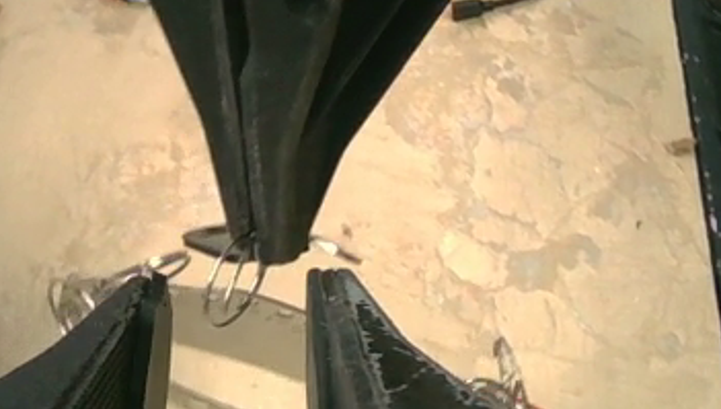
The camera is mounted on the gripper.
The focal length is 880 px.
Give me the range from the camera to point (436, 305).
About 46.5 cm
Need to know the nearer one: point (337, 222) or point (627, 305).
Point (627, 305)
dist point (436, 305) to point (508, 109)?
About 13.4 cm
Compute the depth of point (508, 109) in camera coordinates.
About 52.8 cm
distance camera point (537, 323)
About 44.6 cm
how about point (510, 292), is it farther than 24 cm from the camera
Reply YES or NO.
YES
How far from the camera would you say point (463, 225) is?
About 48.9 cm
